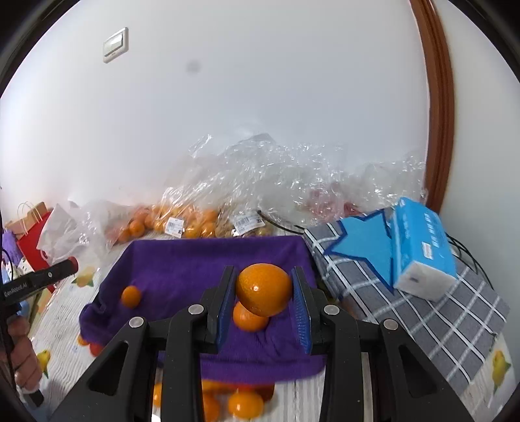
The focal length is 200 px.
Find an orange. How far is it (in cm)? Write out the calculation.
Pixel: (264, 287)
Endpoints: (238, 276), (288, 301)
Size in pixels = sqrt((288 - 238)^2 + (301 - 276)^2) = 56 px
Physical size: about 3.1 cm
Distance = focal length * physical size / size in pixels = 200 * 3.1 / 56 = 11.1 cm
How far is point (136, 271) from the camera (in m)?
0.310
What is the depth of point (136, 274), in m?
0.306
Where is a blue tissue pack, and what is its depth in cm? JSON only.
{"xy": [423, 264], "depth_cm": 17.2}
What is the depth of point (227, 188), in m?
0.415
